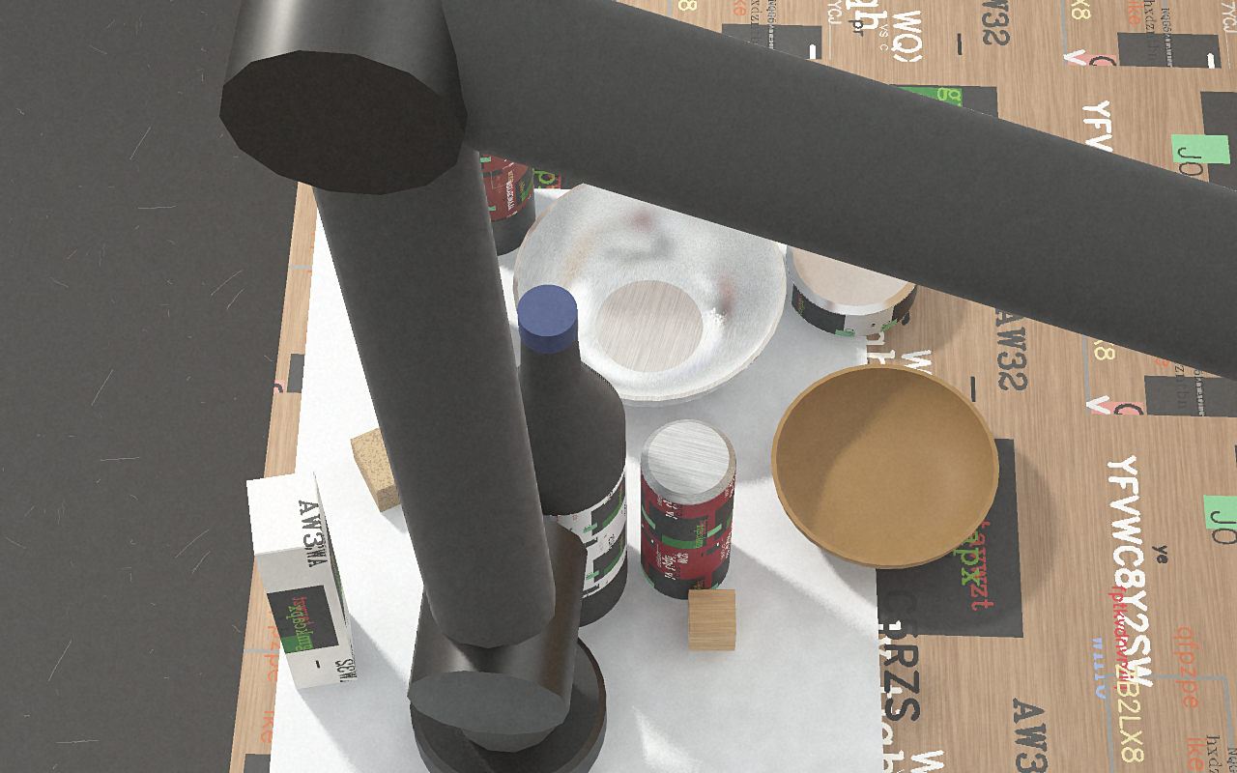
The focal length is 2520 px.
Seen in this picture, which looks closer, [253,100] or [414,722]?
[253,100]

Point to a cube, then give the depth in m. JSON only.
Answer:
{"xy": [711, 619], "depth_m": 1.461}

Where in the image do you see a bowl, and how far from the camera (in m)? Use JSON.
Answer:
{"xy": [655, 292], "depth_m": 1.598}

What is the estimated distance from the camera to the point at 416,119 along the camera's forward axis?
86.1 cm

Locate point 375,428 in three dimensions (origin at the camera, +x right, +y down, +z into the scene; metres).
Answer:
(-0.150, 0.026, 1.556)

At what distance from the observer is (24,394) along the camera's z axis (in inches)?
94.98

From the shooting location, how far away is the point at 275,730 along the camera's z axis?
57.43 inches

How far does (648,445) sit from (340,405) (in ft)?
0.83

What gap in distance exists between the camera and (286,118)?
0.87 metres

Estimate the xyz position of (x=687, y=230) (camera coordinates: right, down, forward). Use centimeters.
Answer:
(4.4, -9.9, 159.8)

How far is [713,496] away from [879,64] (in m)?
0.43

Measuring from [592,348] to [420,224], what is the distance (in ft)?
2.07

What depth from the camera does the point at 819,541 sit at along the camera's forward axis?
1.47 m

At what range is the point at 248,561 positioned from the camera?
2324mm

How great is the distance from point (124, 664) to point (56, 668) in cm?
6.1

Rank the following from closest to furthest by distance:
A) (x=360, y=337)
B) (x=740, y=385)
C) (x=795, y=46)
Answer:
(x=360, y=337) → (x=740, y=385) → (x=795, y=46)

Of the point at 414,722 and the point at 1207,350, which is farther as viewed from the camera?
the point at 414,722

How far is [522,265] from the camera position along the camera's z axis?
1550 millimetres

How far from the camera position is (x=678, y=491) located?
4.535 ft
